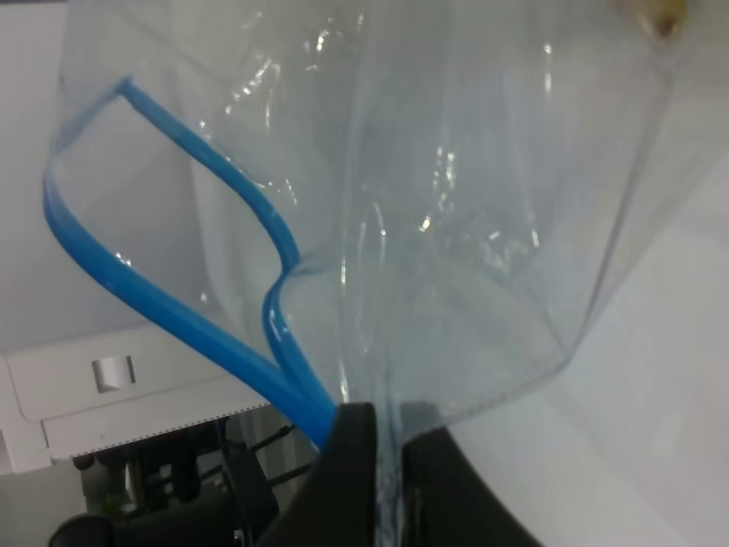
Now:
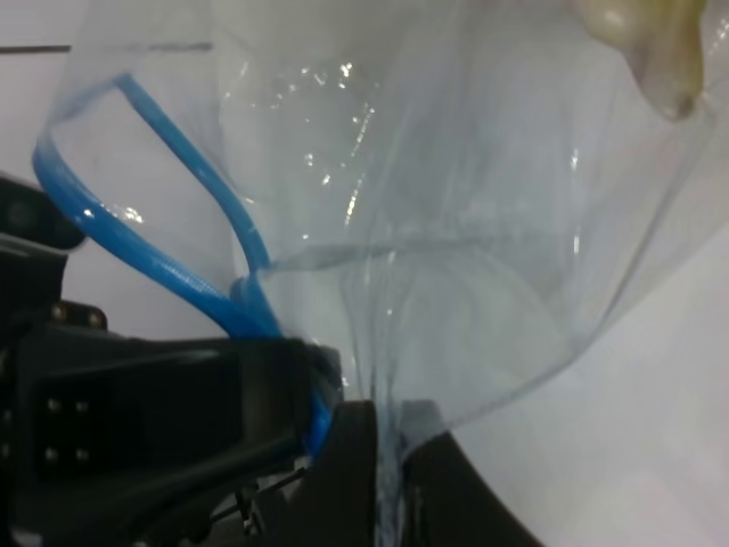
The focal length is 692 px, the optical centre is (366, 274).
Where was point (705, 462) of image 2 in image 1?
[649, 409]
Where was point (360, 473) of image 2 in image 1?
on the gripper
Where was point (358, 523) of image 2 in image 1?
on the gripper
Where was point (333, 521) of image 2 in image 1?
on the gripper
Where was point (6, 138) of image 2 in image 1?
out of view
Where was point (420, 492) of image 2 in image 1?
on the gripper
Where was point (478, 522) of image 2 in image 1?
on the gripper
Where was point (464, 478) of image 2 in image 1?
on the gripper
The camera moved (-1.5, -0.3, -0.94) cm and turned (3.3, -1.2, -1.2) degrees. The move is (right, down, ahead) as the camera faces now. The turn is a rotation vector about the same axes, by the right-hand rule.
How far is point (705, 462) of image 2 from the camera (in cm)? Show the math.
Same point in image 1: (649, 409)
Lens distortion: small
Without the rotation = (649, 409) rotated by (-3.3, 1.2, 1.2) degrees = (667, 459)
Shift in x = 667 - 705 = -38 px
Pixels from centre = 667 - 366 = 301 px
Depth = (focal length * move right - pixels from centre * move ahead) / shift = (692 * (-1.5) - 301 * (-0.94)) / (-38) = (-1038 - (-282.94)) / (-38) = -755.06 / (-38) = 19.9 cm
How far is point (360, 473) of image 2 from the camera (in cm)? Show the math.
Same point in image 1: it moves with the camera, so can't triangulate
Depth by eye ≈ 9.2 cm
